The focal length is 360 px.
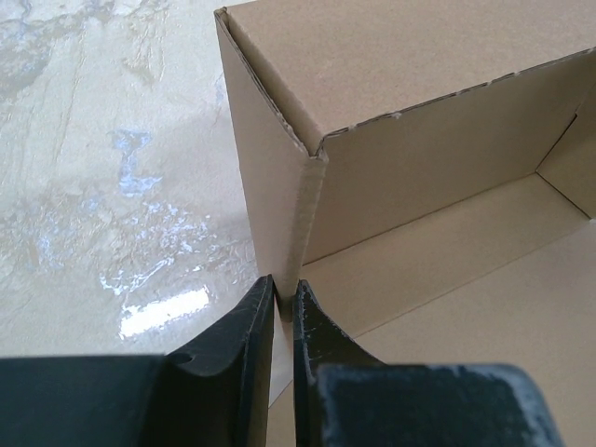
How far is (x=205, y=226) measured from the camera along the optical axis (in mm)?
280

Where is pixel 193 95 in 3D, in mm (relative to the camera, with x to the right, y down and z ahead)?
(-92, -109, 301)

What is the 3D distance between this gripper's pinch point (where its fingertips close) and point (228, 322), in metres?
0.051

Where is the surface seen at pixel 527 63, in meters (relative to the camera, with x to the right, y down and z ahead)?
(0.072, -0.052, 0.115)

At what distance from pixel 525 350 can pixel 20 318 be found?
36.8cm

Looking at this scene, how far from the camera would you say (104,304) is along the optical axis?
10.35 inches

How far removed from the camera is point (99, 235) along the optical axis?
272mm

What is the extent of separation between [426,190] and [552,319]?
0.461ft

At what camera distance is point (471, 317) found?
0.877 ft

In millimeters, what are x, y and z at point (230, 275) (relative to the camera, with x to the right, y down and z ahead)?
(-55, 37, 274)

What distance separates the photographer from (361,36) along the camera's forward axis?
0.372 feet

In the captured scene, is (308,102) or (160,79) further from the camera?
(160,79)

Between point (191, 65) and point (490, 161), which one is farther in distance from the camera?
point (191, 65)

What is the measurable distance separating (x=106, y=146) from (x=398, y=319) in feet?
0.859

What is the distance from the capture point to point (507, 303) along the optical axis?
27.1 centimetres

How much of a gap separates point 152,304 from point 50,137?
0.157 metres

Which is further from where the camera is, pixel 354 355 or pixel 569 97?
pixel 569 97

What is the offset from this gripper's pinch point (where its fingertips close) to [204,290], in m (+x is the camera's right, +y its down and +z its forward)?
(-0.066, 0.023, 0.122)

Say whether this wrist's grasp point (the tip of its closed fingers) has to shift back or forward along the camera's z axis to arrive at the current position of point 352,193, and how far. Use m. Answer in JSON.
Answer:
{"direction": "forward", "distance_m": 0.074}

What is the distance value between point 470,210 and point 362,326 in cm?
12.7

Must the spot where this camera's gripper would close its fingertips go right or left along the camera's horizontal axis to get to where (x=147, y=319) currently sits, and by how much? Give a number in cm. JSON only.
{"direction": "left", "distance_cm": 10.6}

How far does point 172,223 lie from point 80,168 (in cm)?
8.6

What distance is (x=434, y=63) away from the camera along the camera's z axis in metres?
0.110

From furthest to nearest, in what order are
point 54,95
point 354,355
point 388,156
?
point 54,95, point 388,156, point 354,355

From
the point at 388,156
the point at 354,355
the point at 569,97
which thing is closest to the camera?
the point at 354,355

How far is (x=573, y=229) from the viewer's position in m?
0.292

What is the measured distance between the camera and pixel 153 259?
0.892ft
